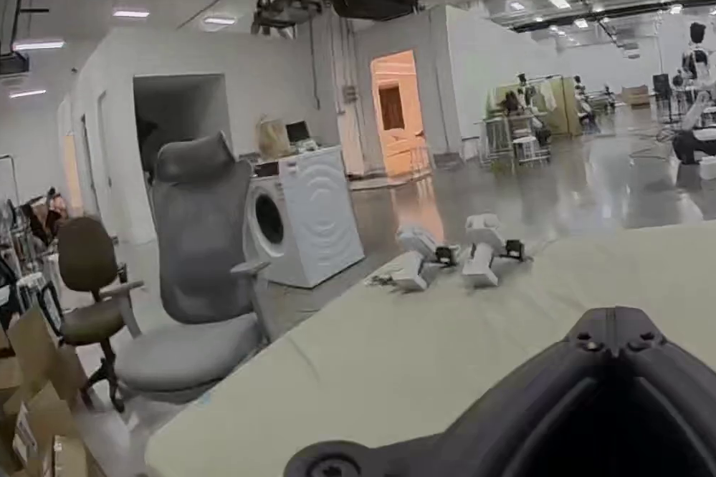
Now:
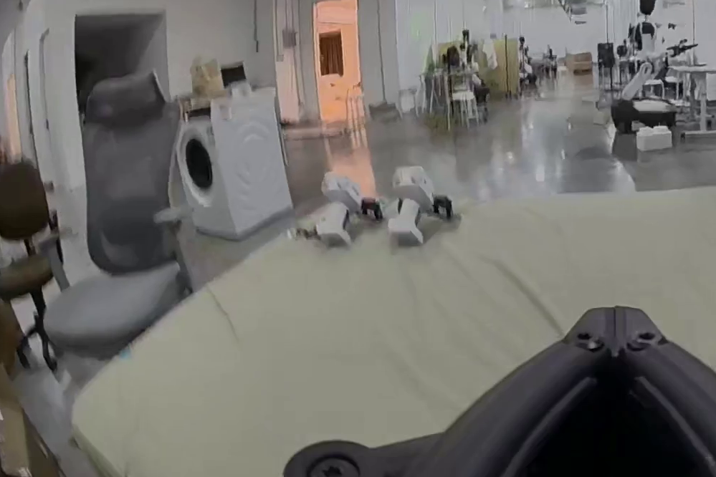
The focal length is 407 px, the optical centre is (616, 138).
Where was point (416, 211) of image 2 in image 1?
[490, 255]
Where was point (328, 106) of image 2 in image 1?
[393, 158]
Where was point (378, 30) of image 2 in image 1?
[436, 81]
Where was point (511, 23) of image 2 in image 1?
[565, 64]
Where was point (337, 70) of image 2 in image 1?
[399, 123]
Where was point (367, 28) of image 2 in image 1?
[425, 79]
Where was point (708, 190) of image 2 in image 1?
out of view
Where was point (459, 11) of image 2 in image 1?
[513, 56]
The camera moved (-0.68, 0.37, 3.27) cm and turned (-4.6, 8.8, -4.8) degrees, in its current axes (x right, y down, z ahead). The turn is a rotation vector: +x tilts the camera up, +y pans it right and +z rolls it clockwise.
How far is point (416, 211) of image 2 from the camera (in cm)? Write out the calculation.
Match in image 1: (490, 255)
Lens distortion: too large to triangulate
Depth by eye: about 96.3 cm
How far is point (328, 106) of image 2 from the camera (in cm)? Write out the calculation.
Match in image 1: (393, 158)
Lens distortion: too large to triangulate
Depth by eye: about 609.5 cm
